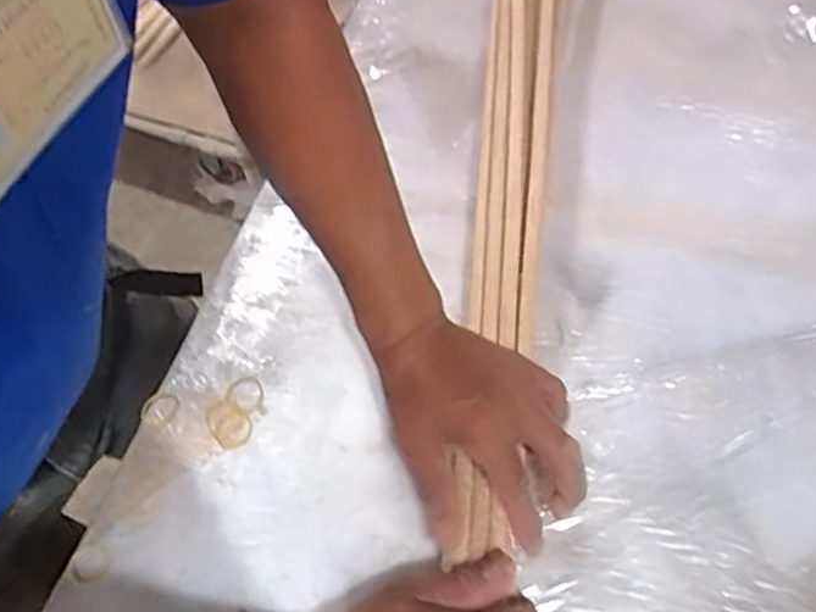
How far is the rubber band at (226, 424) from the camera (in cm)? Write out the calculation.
Opposite edges: (217, 403), (241, 446)
Physical size: about 3.8 cm
Size in pixels = sqrt((241 - 217)^2 + (446 - 403)^2) = 49 px
Focal length: about 740 px
Depth = focal length * physical size / size in pixels = 740 * 3.8 / 49 = 57.4 cm
